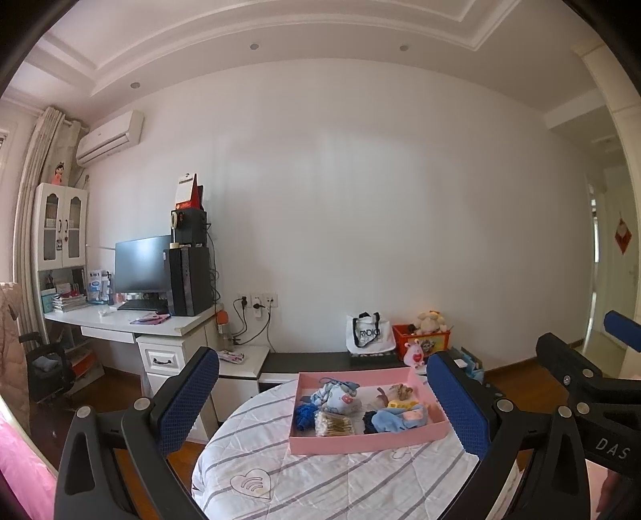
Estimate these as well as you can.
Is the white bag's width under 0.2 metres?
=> No
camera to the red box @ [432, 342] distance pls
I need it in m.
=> 1.41
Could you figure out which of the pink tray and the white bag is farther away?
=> white bag
